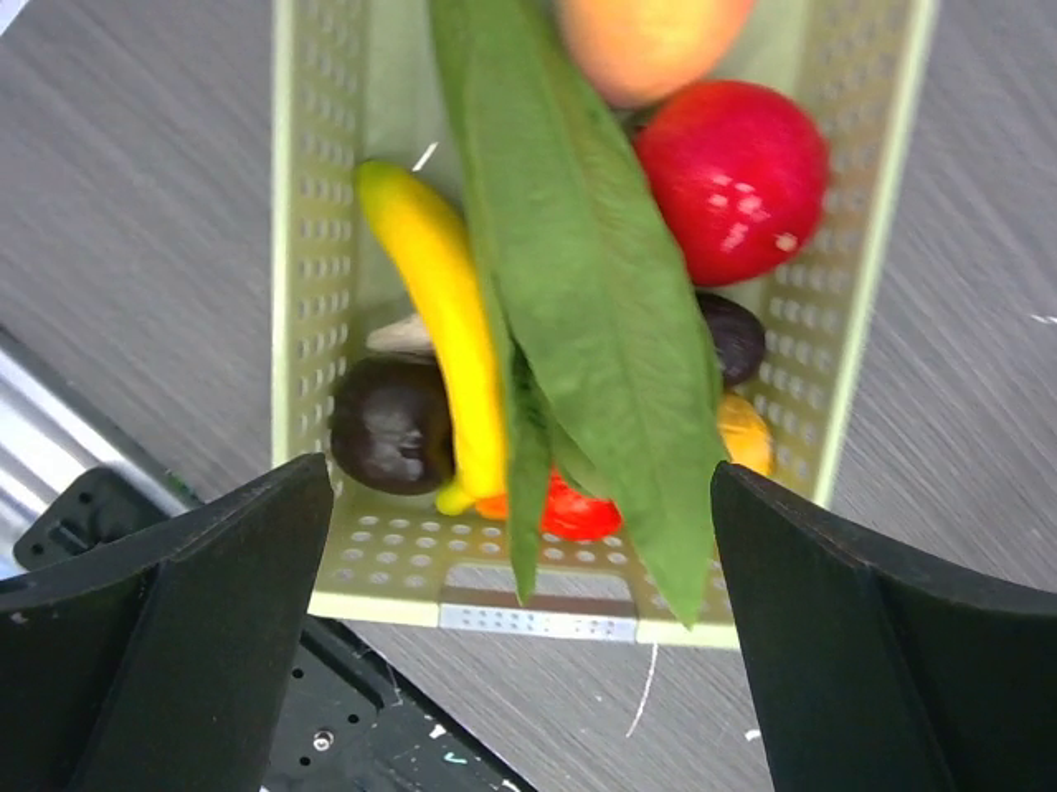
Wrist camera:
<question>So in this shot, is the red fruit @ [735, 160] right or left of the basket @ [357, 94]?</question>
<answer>Right.</answer>
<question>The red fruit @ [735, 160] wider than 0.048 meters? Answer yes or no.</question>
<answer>Yes.</answer>
